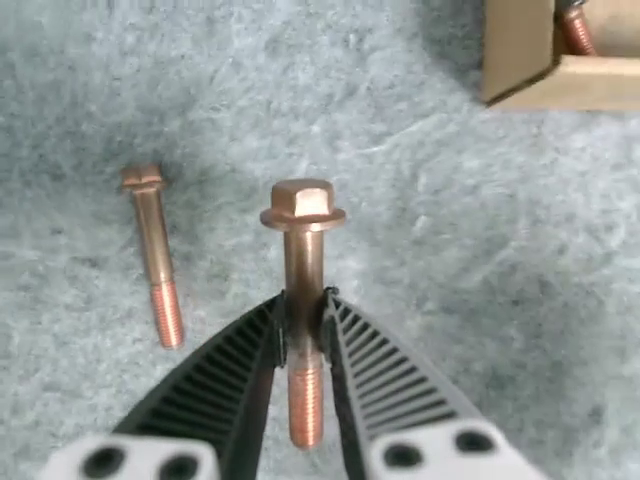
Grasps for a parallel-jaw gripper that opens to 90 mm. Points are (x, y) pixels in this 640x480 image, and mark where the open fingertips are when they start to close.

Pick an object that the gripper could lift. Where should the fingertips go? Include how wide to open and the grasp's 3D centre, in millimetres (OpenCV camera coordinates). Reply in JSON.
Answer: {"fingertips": [[106, 232], [202, 228]], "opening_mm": 38, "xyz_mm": [-66, -3, 180]}

